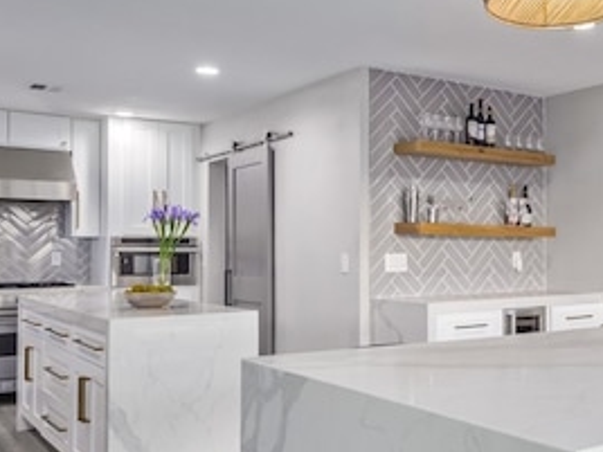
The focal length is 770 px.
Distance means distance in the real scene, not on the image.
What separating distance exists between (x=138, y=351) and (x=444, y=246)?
222 centimetres

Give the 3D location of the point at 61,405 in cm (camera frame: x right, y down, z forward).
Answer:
(-118, 92, 431)

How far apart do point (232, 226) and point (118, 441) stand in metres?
3.12

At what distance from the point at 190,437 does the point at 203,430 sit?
2.6 inches

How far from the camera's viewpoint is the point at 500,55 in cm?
428

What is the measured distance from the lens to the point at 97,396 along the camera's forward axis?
366 cm

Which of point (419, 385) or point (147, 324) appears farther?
point (147, 324)

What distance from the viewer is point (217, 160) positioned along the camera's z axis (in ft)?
22.5

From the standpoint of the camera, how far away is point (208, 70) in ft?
16.3

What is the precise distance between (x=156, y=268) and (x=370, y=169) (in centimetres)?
289

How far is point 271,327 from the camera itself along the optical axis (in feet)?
18.9

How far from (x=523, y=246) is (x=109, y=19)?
3067 mm

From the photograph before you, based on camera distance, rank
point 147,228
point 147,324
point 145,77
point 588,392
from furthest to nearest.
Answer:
point 147,228, point 145,77, point 147,324, point 588,392

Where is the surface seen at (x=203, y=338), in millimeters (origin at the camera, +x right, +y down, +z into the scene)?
(-421, 510, 3702)

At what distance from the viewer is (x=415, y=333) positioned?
4.36 m

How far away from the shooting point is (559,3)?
75.5 inches

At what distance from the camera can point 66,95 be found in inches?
235

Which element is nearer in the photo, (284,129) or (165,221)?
(165,221)

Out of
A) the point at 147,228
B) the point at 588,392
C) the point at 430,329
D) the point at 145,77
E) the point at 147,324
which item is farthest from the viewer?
the point at 147,228

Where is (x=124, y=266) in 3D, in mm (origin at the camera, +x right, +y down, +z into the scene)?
(-1411, 333, 6895)

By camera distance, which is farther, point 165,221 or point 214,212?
point 214,212

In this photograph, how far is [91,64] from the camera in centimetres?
493

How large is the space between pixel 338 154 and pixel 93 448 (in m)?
2.22
